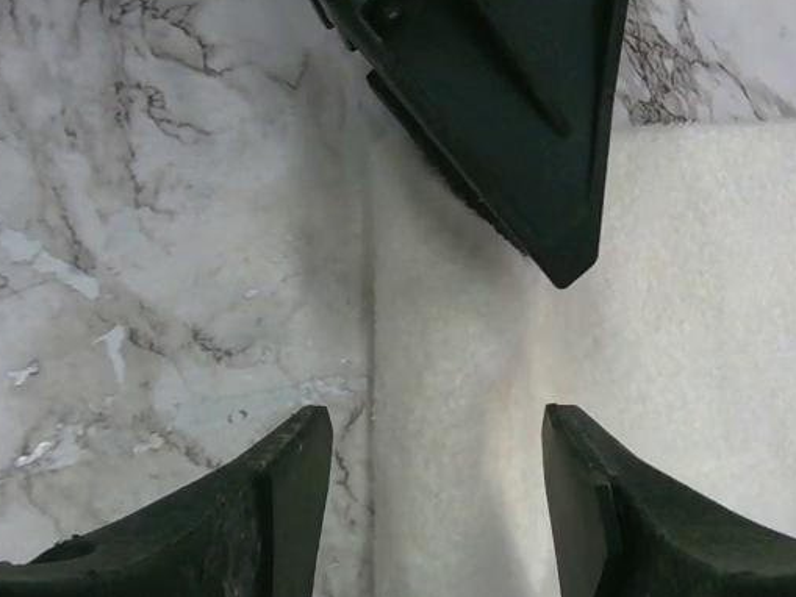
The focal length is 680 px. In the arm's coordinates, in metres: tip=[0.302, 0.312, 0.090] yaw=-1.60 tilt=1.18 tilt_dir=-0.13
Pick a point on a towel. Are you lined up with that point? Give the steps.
Towel: at (738, 341)
Where the gripper would land, going straight down: (394, 451)
Offset right in the image ≈ 0.126 m
Offset up in the image ≈ 0.043 m
Image right, in the arm's axes = (cos(yaw), sin(yaw)) = (cos(-1.60), sin(-1.60)) = (-0.029, -1.000)
Image up, in the arm's axes = (-sin(yaw), cos(yaw)) = (1.000, -0.029)
Move = offset right * image right + offset up * image up = 0.126 * (-0.029, -1.000) + 0.043 * (1.000, -0.029) = (0.039, -0.127) m
New position = tip + move = (0.302, 0.312) + (0.039, -0.127) = (0.341, 0.185) m
Length of the move = sqrt(0.039^2 + (-0.127)^2) = 0.133 m
Lined up (within 0.02 m)? 0.133 >= 0.02, so no
